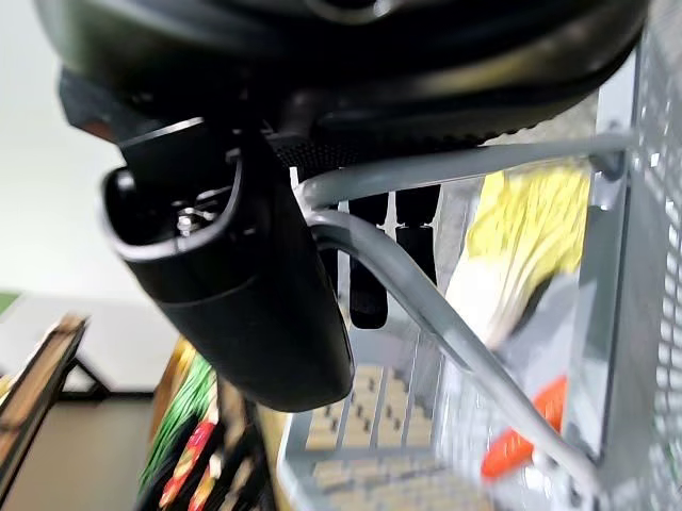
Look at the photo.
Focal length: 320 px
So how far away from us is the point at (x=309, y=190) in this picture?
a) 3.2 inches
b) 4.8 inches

a

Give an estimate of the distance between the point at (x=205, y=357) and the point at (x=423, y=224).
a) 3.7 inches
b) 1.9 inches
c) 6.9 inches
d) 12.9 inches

a

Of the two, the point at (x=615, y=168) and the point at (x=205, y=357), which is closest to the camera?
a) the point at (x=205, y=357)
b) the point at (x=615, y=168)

a

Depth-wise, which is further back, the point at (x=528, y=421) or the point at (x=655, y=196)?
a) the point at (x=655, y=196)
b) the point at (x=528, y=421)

a

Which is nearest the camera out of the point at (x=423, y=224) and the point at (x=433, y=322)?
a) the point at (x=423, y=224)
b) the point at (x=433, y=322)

b

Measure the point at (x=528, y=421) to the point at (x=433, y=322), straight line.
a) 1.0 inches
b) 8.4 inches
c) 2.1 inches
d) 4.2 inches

c

